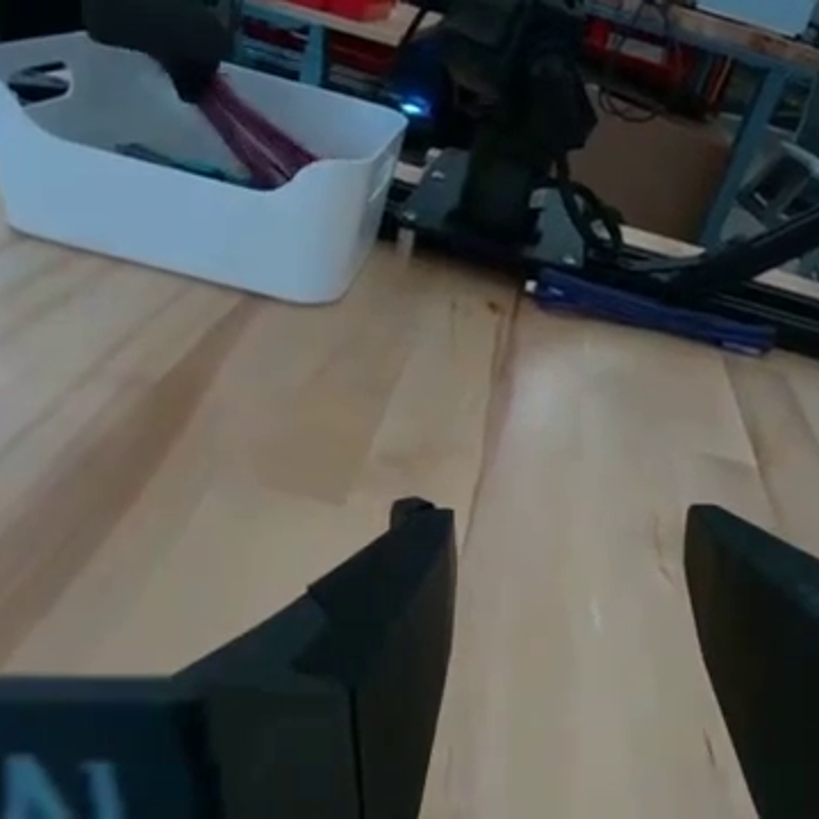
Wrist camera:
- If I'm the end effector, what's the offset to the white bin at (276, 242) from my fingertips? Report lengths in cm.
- The move is 13.0 cm left, 1.3 cm up and 27.4 cm forward.
